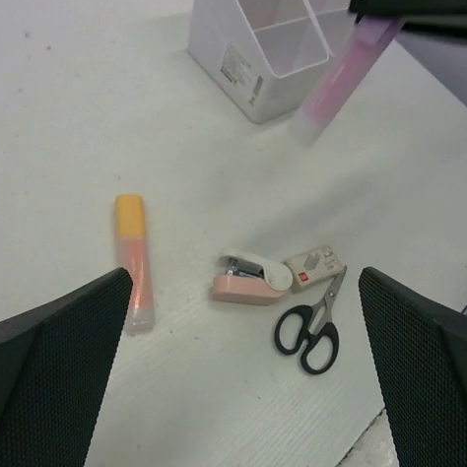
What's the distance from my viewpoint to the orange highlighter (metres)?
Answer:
0.328 meters
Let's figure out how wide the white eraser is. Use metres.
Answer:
0.030 meters
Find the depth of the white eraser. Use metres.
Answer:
0.363 meters
